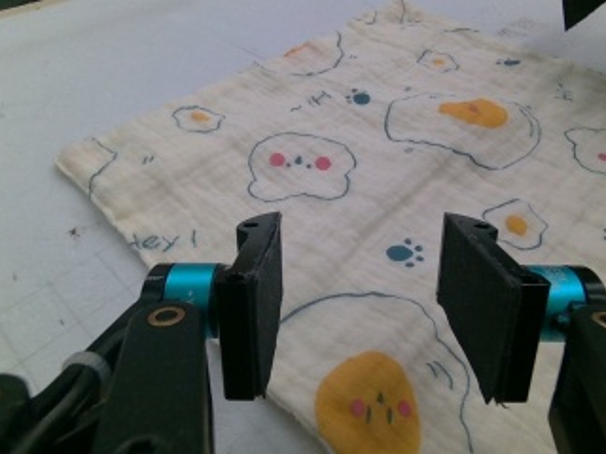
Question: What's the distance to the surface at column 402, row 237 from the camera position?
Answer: 179mm

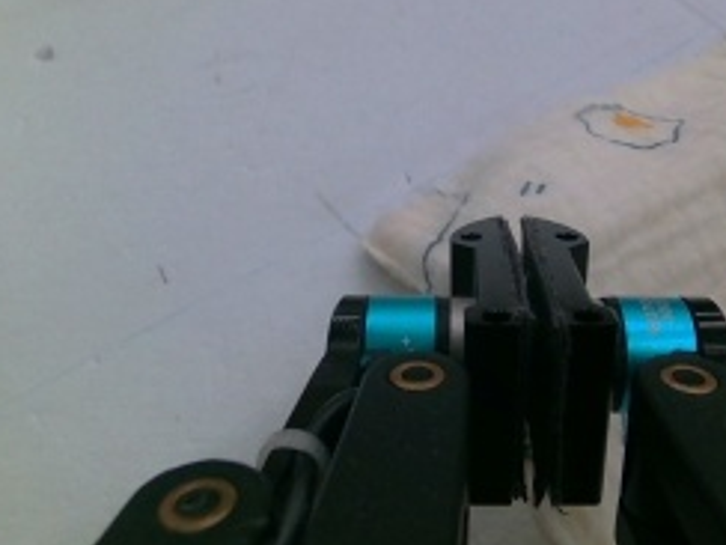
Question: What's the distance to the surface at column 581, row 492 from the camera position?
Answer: 78mm

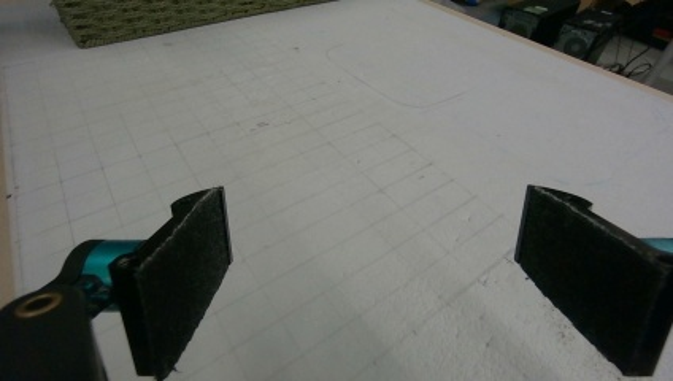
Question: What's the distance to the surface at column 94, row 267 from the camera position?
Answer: 72mm

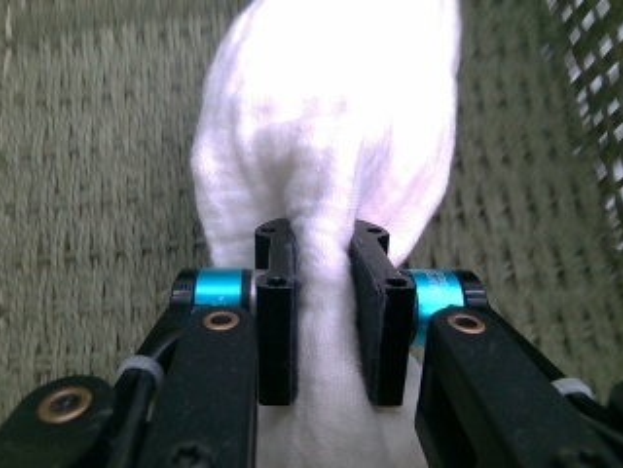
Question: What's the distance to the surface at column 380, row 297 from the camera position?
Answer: 80mm

